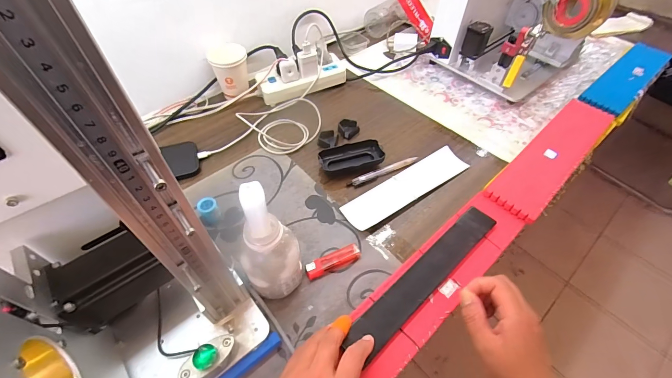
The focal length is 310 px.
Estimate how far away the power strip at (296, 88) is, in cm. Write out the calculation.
Edge pixels: (259, 90), (343, 64)
Real size ≈ 19.1 cm
Size in the image = √((343 - 259)² + (90 - 64)²) = 88 px
Depth = focal length · real size / size in the image = 310 · 19.1 / 88 = 67.3 cm
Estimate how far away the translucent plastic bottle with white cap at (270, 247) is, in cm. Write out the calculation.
Edge pixels: (256, 180), (273, 299)
Real size ≈ 13.3 cm
Size in the image = √((273 - 256)² + (299 - 180)²) = 120 px
Depth = focal length · real size / size in the image = 310 · 13.3 / 120 = 34.4 cm
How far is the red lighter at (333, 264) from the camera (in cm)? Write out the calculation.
Edge pixels: (306, 273), (359, 249)
Real size ≈ 8.1 cm
Size in the image = √((359 - 306)² + (273 - 249)²) = 58 px
Depth = focal length · real size / size in the image = 310 · 8.1 / 58 = 43.3 cm
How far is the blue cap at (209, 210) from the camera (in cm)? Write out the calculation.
Edge pixels: (208, 197), (208, 226)
Real size ≈ 4.5 cm
Size in the image = 226 - 197 = 29 px
Depth = focal length · real size / size in the image = 310 · 4.5 / 29 = 48.1 cm
